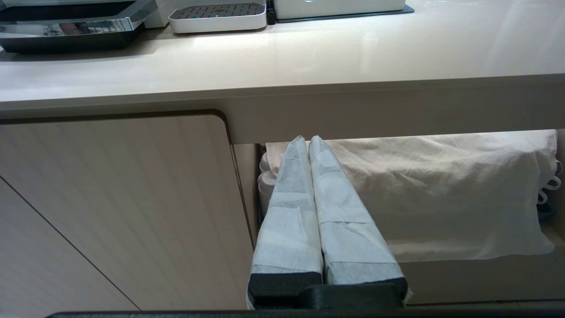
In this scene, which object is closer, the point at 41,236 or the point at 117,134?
the point at 117,134

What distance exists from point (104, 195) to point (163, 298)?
1.565ft

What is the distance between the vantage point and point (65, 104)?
40.5 centimetres

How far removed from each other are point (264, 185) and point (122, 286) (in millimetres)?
515

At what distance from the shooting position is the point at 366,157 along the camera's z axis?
0.730 meters

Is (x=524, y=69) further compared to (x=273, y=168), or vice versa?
(x=273, y=168)

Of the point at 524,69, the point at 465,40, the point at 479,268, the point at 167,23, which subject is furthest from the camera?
the point at 479,268

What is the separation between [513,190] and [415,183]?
23.6 centimetres

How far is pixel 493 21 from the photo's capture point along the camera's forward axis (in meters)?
0.550

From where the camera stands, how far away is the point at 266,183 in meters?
0.694

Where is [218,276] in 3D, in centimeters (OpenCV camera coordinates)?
(-17.1, 30.4, 75.8)

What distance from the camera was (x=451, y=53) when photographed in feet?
1.483

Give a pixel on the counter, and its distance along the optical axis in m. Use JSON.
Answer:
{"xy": [282, 58], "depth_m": 0.463}

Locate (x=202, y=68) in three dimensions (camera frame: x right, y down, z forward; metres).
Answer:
(-0.126, -0.145, 0.445)

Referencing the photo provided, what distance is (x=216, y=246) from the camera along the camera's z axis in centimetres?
65.7

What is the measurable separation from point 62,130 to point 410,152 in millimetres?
726

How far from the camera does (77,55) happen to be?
19.98 inches

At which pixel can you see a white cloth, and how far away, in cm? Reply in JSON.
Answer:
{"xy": [441, 194], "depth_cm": 71.1}

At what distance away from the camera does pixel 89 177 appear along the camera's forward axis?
502 mm
